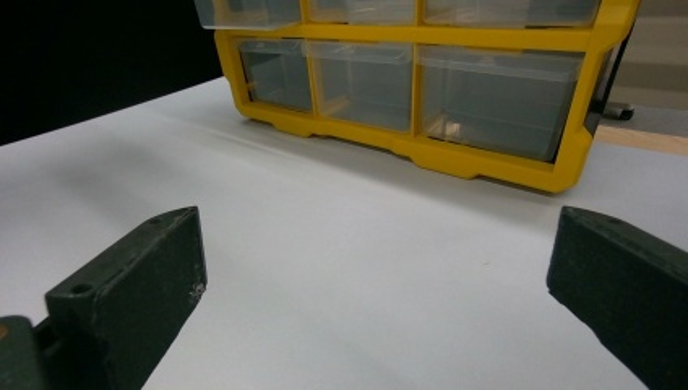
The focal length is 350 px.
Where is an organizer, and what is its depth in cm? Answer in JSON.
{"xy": [460, 83], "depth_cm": 28.3}
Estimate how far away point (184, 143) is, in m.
0.431
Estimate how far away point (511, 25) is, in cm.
24.1
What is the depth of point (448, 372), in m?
0.165
